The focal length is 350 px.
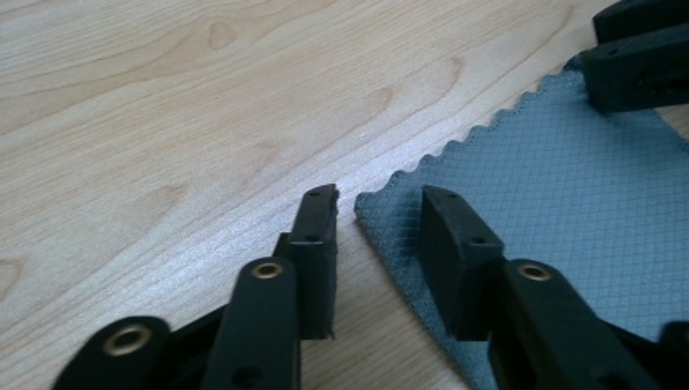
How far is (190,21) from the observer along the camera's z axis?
0.148 metres

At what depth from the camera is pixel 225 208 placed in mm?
116

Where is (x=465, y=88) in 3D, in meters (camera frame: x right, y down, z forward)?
(0.047, -0.042, 0.138)

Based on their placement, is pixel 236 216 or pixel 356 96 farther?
pixel 356 96

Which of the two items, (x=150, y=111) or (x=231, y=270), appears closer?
(x=231, y=270)

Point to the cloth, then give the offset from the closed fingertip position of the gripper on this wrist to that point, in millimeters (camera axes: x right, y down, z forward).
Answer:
(553,212), offset (51, -3, -12)

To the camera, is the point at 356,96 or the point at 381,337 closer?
the point at 381,337

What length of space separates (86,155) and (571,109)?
0.554ft

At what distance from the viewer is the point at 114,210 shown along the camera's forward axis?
0.114m

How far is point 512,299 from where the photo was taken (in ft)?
0.202

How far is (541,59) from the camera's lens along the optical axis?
0.146 m

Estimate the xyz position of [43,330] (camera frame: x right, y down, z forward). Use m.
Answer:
(-0.086, 0.038, 0.100)

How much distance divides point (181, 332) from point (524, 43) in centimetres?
16.3

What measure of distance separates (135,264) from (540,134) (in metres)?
0.135

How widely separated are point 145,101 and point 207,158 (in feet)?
0.117

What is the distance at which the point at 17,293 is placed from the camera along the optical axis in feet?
0.339

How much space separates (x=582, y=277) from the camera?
0.094 meters

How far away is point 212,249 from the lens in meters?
0.110
